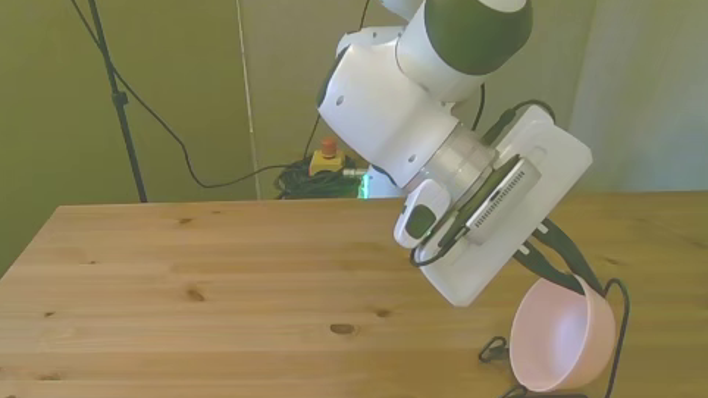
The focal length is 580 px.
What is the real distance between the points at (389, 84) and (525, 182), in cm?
16.0
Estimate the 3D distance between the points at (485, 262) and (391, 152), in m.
0.14
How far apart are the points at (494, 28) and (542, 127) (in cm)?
11.2
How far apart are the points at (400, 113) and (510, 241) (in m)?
0.16
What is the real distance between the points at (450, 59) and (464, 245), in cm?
17.6
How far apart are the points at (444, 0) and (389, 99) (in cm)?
9.4
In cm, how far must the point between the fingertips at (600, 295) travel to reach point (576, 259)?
4.8
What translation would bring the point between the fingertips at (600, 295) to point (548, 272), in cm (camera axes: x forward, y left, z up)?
-0.9, 5.5, 2.4
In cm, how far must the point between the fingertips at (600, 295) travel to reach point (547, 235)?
8.3
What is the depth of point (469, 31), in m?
0.50
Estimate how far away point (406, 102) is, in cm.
54.0
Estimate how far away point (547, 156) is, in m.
0.56
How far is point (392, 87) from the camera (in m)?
0.54
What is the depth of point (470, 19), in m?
0.49
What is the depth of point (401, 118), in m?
0.54
